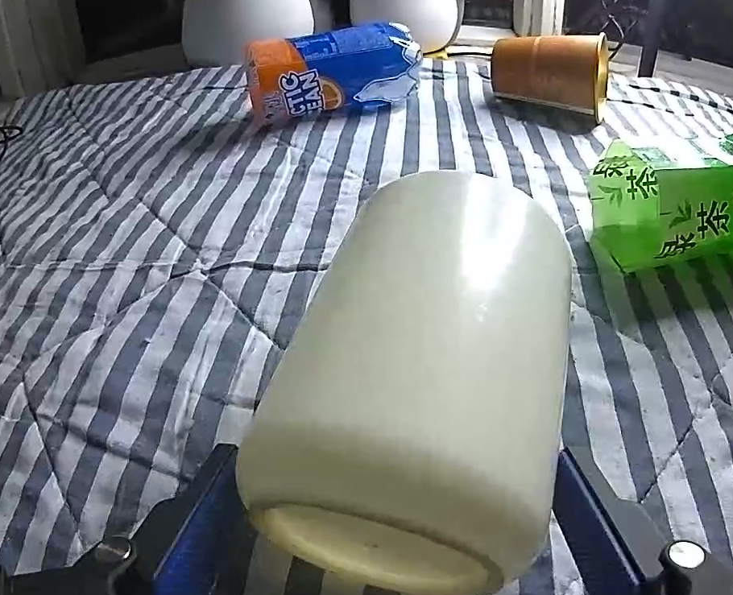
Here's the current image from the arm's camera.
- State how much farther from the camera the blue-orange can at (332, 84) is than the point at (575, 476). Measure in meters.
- It's 0.241 meters deeper.
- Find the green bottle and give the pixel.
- (702, 213)
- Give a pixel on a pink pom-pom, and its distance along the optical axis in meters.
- I can't see the pink pom-pom here.
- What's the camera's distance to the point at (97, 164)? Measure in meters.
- Roughly 0.350 meters.
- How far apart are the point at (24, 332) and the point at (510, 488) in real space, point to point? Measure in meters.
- They're about 0.237 meters apart.
